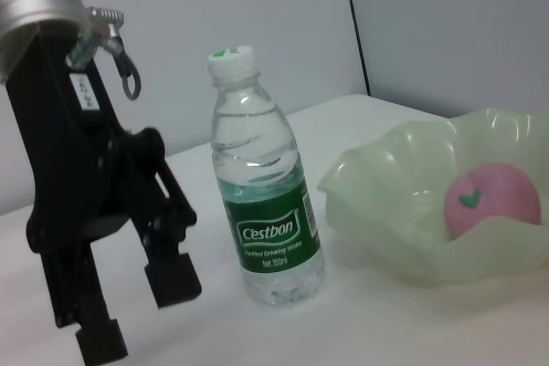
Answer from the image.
The real width of the green label at (259, 199) is roughly 5.6 centimeters.
